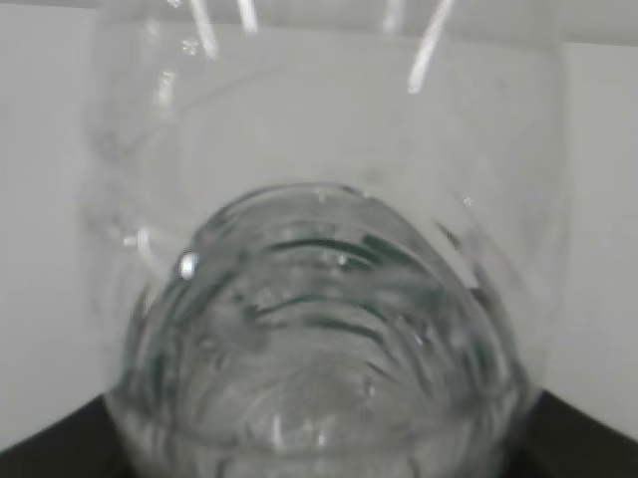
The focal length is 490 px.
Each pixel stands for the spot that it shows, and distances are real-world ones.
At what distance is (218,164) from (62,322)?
113 mm

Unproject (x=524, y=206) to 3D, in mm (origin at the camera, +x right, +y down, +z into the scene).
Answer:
(96, -7, 233)

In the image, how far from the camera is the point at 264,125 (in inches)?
11.37

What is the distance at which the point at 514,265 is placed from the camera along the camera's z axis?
0.204 metres

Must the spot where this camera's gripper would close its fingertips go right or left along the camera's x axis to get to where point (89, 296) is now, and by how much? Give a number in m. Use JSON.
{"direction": "left", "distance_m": 0.091}

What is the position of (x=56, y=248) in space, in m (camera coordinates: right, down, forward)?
(-0.112, 0.011, 0.208)

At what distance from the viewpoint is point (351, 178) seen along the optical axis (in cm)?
25.1

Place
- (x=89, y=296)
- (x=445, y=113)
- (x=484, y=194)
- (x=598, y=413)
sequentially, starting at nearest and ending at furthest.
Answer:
(x=598, y=413)
(x=89, y=296)
(x=484, y=194)
(x=445, y=113)

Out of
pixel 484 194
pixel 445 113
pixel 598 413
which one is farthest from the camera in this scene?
pixel 445 113

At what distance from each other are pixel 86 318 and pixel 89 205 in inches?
2.65

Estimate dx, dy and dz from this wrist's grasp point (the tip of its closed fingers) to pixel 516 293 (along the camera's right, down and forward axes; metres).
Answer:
(0.078, 0.003, 0.072)

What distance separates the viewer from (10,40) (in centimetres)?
35.6

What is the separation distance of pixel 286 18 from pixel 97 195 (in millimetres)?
223

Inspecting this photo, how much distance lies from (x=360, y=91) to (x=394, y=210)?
0.118 m

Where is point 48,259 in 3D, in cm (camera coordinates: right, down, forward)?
(-11.2, 1.6, 20.3)

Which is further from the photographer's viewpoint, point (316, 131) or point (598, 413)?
point (316, 131)

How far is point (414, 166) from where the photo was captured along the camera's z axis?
10.22 inches

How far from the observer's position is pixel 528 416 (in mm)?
73

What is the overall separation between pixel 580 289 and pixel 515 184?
0.068m

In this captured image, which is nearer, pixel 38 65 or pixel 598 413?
pixel 598 413

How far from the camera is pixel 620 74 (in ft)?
1.089

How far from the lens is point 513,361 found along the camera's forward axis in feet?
0.557

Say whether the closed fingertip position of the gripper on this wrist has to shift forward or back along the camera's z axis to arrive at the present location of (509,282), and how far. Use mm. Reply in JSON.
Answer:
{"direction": "forward", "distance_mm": 76}

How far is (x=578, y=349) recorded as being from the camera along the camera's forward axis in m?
0.176

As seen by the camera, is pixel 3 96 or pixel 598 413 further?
pixel 3 96

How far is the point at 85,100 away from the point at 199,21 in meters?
0.127

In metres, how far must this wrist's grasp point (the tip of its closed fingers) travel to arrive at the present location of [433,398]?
0.033
